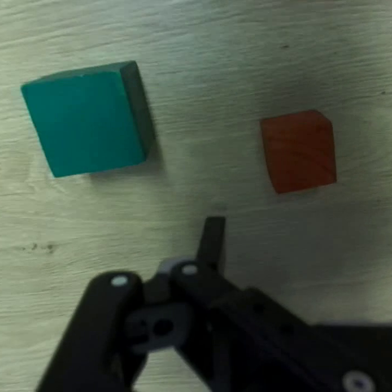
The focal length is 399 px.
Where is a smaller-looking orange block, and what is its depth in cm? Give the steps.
Position in the image: (301, 151)
Edges: (293, 113), (307, 189)
Size in the image = √((307 − 293)² + (189 − 113)²) = 77 px
Real size ≈ 5.1 cm
Depth = focal length × real size / size in the image = 399 × 5.1 / 77 = 26.4 cm
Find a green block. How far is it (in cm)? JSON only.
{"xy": [85, 121], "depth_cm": 20.4}
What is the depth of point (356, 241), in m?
0.315
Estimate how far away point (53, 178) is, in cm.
26.5
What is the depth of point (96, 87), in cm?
19.9
